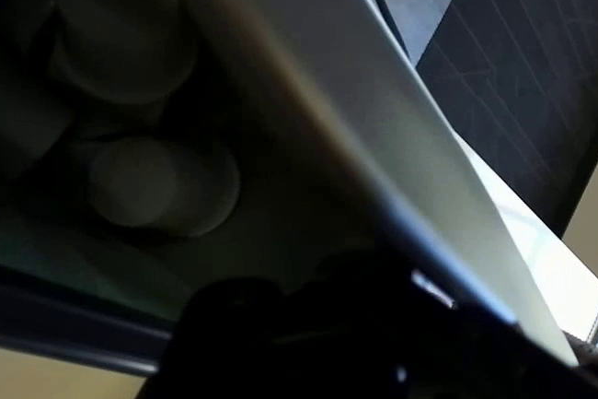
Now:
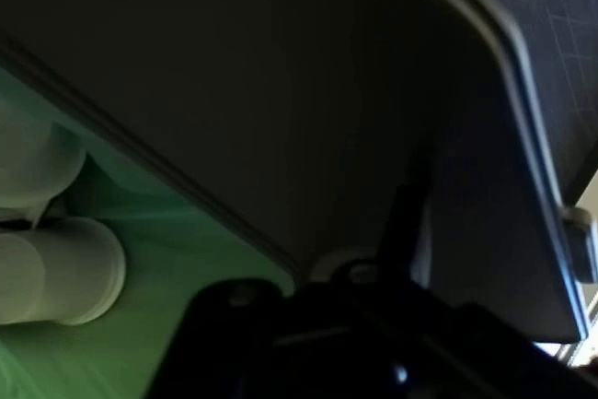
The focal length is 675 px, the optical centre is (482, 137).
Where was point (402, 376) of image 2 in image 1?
on the gripper
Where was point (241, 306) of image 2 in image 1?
on the gripper
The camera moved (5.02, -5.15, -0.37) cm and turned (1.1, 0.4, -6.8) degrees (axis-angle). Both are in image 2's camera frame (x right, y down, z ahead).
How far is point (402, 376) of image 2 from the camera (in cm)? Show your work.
Same point in image 1: it moves with the camera, so can't triangulate
Depth: about 9.8 cm
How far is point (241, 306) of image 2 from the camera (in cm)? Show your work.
Same point in image 1: it moves with the camera, so can't triangulate
Depth: about 10.4 cm
